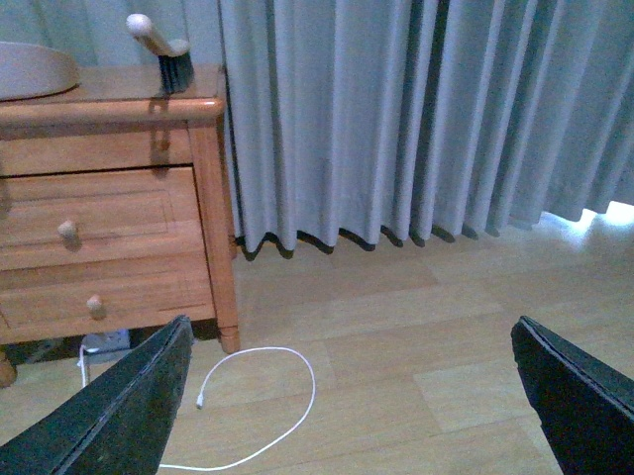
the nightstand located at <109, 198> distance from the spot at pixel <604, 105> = 1.189 meters
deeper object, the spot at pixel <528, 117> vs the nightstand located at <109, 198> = the spot at pixel <528, 117>
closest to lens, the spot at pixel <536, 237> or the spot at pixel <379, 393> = the spot at pixel <379, 393>
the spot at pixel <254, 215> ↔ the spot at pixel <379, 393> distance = 0.504 meters
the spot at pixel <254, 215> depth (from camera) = 0.980 meters
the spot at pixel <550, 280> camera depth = 1.100 meters
